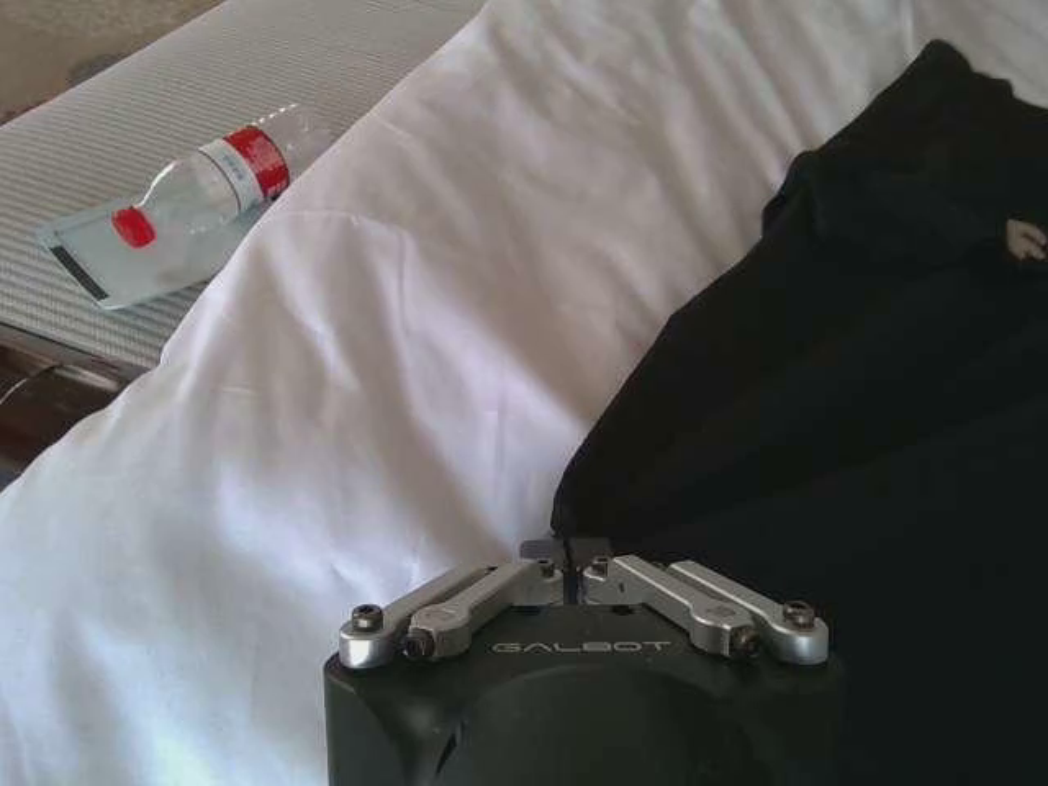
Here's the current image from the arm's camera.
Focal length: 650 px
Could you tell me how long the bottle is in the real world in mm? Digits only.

217

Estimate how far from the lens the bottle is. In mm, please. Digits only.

567

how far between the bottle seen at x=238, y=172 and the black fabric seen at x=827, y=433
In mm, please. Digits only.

525

